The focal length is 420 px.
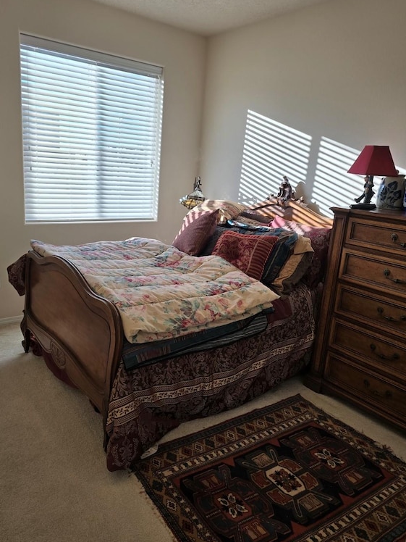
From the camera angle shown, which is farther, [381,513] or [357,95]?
[357,95]

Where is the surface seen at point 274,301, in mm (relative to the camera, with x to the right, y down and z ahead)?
(430, 180, 2545)

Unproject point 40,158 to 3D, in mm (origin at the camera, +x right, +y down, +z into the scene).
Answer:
(-1374, -953, 3539)

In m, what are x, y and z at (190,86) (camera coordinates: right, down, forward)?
(-0.12, -1.86, 4.23)

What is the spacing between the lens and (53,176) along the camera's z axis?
143 inches

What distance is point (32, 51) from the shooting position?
3323 mm

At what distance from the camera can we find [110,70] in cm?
375

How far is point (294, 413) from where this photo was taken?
2511 millimetres

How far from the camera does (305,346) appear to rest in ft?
9.04

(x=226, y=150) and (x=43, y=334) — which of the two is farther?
(x=226, y=150)

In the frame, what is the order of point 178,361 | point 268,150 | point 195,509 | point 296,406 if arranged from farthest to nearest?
point 268,150 → point 296,406 → point 178,361 → point 195,509

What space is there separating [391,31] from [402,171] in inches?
36.0

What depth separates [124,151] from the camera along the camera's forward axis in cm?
401

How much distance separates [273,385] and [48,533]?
1508mm

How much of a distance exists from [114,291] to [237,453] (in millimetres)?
1019

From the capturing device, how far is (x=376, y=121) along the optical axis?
2.87m

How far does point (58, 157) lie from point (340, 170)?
7.68 feet

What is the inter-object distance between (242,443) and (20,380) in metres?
1.45

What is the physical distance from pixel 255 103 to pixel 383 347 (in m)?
2.44

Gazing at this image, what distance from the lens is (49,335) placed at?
2.59m

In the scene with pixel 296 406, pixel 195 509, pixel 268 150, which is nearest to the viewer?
pixel 195 509

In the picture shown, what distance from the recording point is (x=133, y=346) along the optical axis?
1.92 metres

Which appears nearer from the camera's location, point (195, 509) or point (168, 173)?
point (195, 509)
